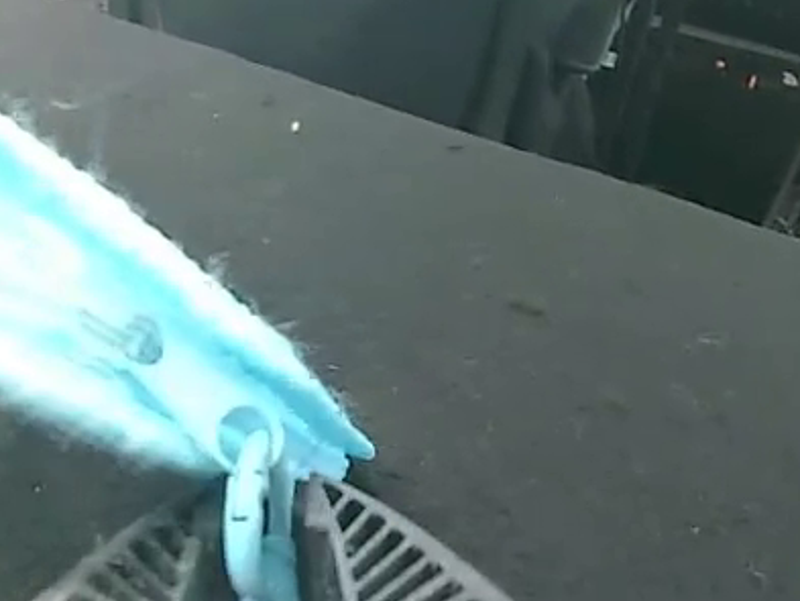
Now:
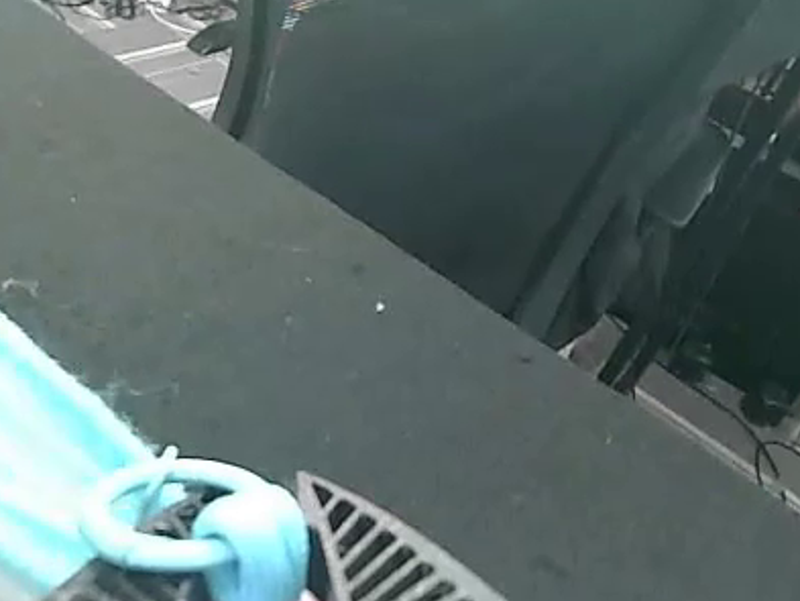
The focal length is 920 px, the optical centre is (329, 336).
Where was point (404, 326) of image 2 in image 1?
[323, 139]
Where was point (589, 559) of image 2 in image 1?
[562, 301]
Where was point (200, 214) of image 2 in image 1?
[87, 78]
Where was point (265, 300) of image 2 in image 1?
[172, 138]
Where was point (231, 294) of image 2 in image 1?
[134, 138]
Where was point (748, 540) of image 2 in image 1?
[721, 262]
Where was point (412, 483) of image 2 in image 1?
[362, 267]
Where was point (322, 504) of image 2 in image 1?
on the gripper
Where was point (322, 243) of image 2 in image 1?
[223, 84]
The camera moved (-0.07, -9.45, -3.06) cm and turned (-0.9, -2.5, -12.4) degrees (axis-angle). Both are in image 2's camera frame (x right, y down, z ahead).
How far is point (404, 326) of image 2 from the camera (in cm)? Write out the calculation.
In image 1: (323, 139)
Lens distortion: small
Corrected for the turn = (323, 139) rotated by (0.9, 2.5, 12.4) degrees = (407, 131)
Disparity in y = 131 - 326 = -195 px
Pixels from centre = 131 - 336 = -205 px
Depth = (focal length * move down - pixels from centre * move ahead) / disparity = (920 * (-9.45) - (-205) * (-3.06)) / (-195) = (-8694 - 627.3) / (-195) = -9321.3 / (-195) = 47.8 cm
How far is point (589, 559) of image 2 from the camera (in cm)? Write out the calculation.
In image 1: (562, 301)
Lens distortion: small
Corrected for the turn = (562, 301) rotated by (0.9, 2.5, 12.4) degrees = (609, 342)
Disparity in y = 342 - 559 = -217 px
Pixels from centre = 342 - 336 = 6 px
Depth = (focal length * move down - pixels from centre * move ahead) / disparity = (920 * (-9.45) - 6 * (-3.06)) / (-217) = (-8694 - (-18.36)) / (-217) = -8675.64 / (-217) = 40.0 cm
